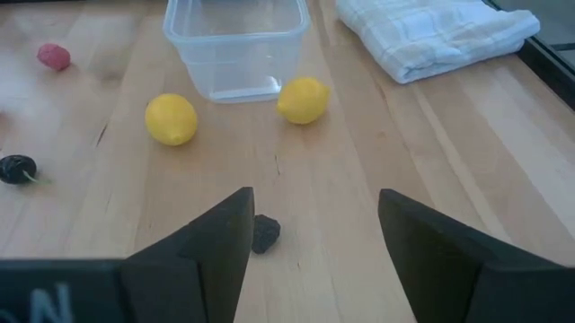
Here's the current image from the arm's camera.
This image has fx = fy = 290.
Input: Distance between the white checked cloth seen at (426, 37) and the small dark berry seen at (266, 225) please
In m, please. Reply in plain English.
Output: Straight-line distance, the white checked cloth seen at (426, 37) to the small dark berry seen at (266, 225): 0.27 m.
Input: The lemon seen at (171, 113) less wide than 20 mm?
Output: No
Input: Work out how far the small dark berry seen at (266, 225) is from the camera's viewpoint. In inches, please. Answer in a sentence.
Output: The small dark berry seen at (266, 225) has a depth from the camera of 8 in.
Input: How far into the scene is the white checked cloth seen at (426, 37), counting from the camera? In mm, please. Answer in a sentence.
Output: The distance from the camera to the white checked cloth seen at (426, 37) is 320 mm.
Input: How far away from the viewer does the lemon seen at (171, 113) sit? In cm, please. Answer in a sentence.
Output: The range from the camera to the lemon seen at (171, 113) is 25 cm.
